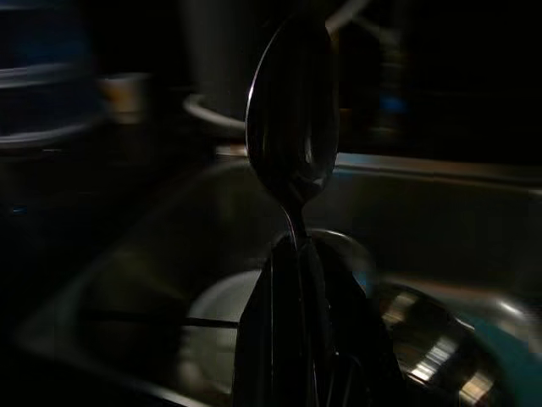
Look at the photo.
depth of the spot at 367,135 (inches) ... 20
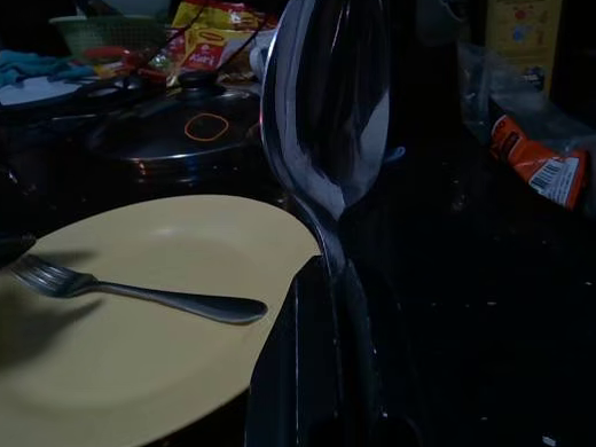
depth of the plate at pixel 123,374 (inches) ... 9
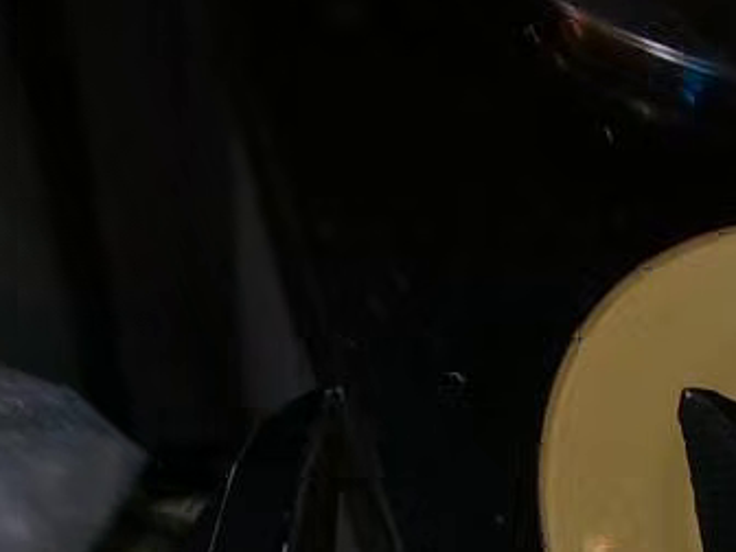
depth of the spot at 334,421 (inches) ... 4
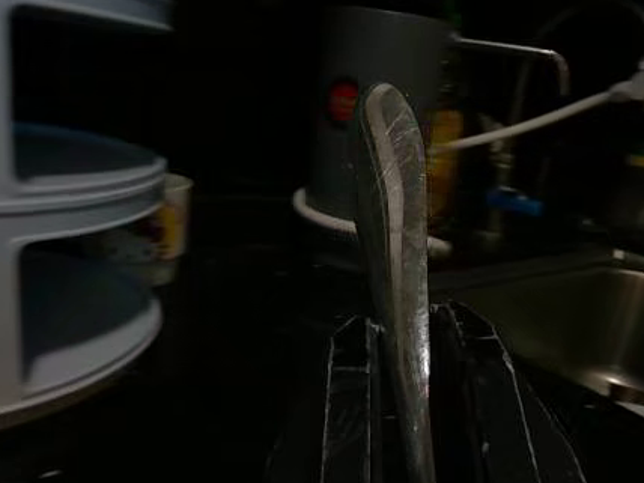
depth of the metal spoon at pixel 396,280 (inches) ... 4
